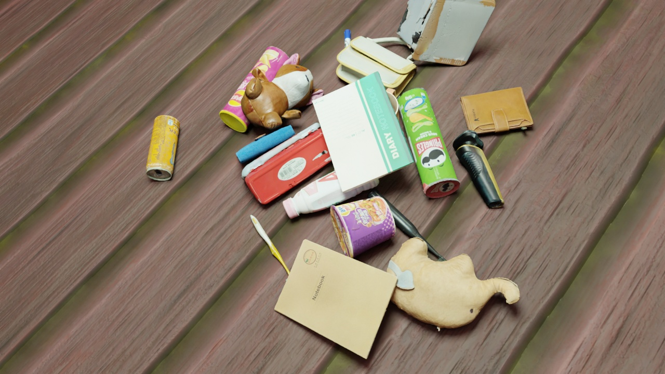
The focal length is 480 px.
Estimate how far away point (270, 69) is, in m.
1.083
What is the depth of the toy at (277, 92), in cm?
105.5
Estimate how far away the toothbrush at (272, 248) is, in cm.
95.7
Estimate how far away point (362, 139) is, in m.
0.934
